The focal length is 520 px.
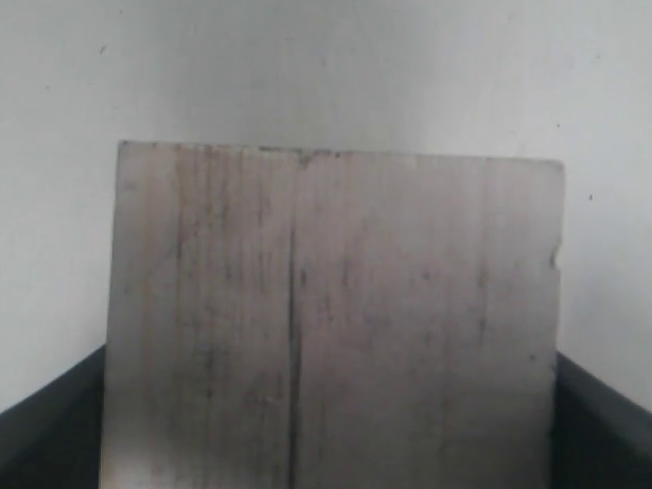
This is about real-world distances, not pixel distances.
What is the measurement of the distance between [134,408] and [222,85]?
146mm

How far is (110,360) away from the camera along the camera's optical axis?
0.269 ft

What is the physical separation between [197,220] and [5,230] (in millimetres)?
126

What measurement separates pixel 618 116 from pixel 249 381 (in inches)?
9.16

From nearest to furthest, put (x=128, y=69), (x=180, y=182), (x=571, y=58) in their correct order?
1. (x=180, y=182)
2. (x=128, y=69)
3. (x=571, y=58)

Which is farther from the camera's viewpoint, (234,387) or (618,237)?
(618,237)

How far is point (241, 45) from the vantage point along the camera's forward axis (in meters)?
0.204

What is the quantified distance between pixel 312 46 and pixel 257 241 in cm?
15.5

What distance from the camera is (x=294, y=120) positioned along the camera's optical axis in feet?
0.667

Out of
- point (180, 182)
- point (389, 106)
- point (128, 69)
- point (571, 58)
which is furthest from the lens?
point (571, 58)

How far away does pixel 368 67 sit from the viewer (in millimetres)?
216

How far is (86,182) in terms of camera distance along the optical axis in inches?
7.12

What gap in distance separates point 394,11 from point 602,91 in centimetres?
10.5

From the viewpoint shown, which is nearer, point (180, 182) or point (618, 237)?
point (180, 182)

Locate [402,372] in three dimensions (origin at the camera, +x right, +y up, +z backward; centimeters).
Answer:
(1.1, -1.9, -8.0)

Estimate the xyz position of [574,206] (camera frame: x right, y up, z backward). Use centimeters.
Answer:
(10.6, 1.6, -22.5)

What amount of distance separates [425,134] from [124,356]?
0.165m

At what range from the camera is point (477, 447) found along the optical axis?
0.265ft

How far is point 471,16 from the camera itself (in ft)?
0.767

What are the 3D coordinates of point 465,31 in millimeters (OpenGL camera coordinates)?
(62, 95, -231)

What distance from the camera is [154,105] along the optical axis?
0.191 meters

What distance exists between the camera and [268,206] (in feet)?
0.261

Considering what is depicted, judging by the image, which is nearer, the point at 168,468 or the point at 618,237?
the point at 168,468
